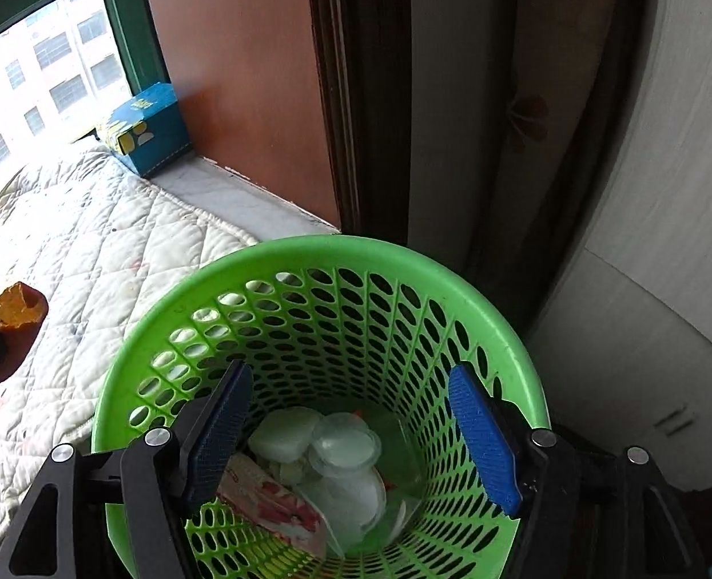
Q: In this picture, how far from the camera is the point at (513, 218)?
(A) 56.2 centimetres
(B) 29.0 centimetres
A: (A)
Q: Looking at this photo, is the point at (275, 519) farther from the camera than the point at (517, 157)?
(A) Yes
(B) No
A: (B)
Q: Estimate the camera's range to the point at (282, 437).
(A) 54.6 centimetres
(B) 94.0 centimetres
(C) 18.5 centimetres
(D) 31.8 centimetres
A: (D)
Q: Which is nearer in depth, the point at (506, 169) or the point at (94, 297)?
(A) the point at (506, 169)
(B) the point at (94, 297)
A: (B)
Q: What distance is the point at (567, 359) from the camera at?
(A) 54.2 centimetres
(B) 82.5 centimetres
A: (A)
